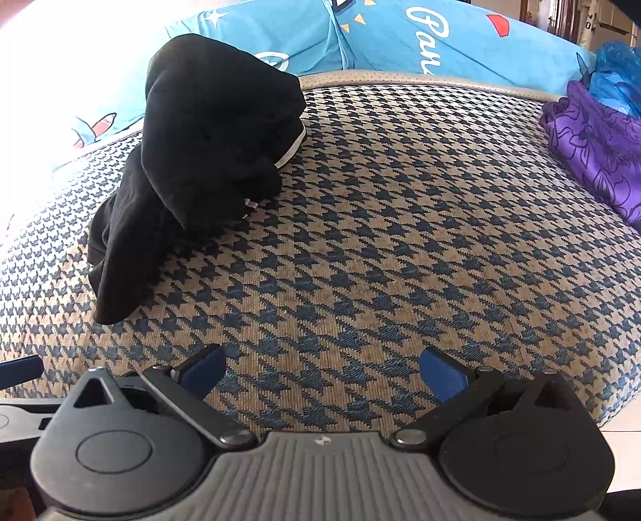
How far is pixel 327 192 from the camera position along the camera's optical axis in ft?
0.851

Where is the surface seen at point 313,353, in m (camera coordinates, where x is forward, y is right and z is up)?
(0.175, -0.005, -0.045)

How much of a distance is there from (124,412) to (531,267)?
262 millimetres

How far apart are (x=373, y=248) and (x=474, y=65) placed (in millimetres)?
479

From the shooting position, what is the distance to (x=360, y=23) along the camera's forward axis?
360 mm

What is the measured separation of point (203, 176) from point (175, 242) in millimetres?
68

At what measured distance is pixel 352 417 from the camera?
152 mm

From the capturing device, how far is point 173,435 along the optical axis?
5.2 cm

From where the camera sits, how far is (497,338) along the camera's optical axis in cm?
16.9

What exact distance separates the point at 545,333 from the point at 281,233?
215 mm

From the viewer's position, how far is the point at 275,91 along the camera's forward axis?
24.2 cm

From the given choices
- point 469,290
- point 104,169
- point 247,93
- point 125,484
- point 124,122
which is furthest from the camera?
point 124,122

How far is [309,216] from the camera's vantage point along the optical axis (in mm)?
241

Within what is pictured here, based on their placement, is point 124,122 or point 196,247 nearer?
point 196,247

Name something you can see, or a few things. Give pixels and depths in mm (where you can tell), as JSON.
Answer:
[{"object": "black garment", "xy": [200, 160], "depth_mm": 192}, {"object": "blue plastic bag", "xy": [617, 76]}, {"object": "purple floral cloth", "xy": [597, 152]}]

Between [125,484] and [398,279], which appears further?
[398,279]

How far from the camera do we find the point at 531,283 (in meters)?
0.190

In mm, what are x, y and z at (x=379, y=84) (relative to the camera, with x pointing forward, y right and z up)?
(415, 96, 321)
